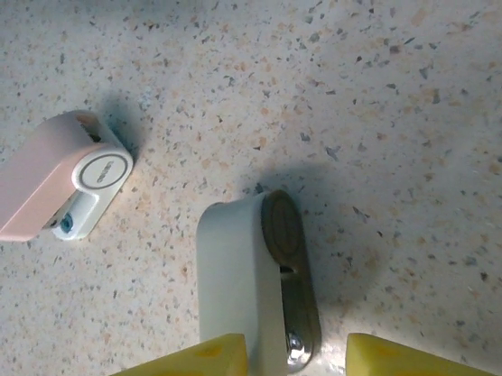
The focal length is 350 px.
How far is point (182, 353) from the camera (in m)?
0.08
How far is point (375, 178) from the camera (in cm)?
11.9
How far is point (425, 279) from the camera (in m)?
0.11
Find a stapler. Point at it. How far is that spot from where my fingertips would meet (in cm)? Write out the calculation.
Where the fingertips would meet: at (295, 351), depth: about 9.3 cm
Stapler: at (60, 180), depth: about 14.3 cm
Ahead = object depth - fingertip depth = 14.3 - 9.3 = 5.0 cm
Right of the fingertips: about -9.5 cm
Down from the fingertips: about -5.1 cm
Straight-line distance = sqrt(ahead^2 + right^2 + down^2) = sqrt(5.0^2 + (-9.5)^2 + (-5.1)^2) = 11.9 cm
